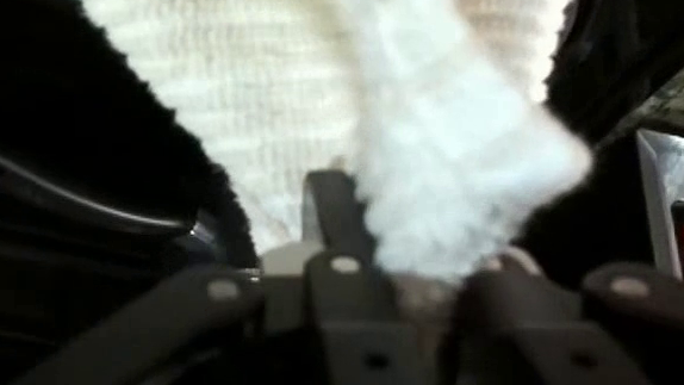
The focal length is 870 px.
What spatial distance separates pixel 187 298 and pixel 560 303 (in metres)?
0.051

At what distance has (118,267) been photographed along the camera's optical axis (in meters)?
0.699

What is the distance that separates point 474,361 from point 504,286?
1.1cm

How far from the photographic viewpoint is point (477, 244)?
0.438 ft

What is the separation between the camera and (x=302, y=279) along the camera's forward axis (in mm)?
131

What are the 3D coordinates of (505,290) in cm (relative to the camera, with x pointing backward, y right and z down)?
(-12.7, 2.2, 1.3)

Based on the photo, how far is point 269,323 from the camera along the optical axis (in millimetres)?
123

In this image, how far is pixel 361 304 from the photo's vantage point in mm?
119

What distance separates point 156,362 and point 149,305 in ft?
0.045

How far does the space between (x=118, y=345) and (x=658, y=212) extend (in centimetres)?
56.9

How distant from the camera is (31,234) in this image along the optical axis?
67.7 cm

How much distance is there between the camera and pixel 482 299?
125 mm

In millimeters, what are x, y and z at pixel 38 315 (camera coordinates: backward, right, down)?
(-679, -242, 99)

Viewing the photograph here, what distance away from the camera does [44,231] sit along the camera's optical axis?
0.672 metres

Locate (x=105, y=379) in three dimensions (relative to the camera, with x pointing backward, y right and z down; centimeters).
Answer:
(-10.0, -2.7, 2.2)

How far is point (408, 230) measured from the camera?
0.138 meters
